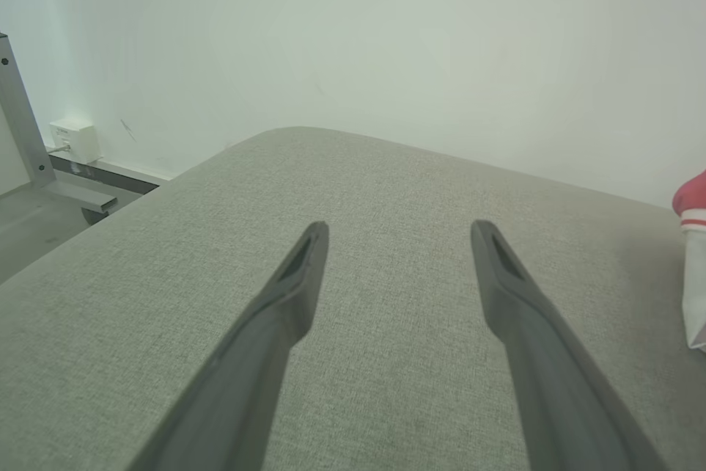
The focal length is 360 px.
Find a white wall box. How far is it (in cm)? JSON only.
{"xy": [72, 139], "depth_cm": 78.8}
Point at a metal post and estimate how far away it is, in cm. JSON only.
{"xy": [17, 111], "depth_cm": 65.7}
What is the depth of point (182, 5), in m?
0.630
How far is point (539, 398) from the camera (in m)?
0.065
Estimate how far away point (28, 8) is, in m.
0.643
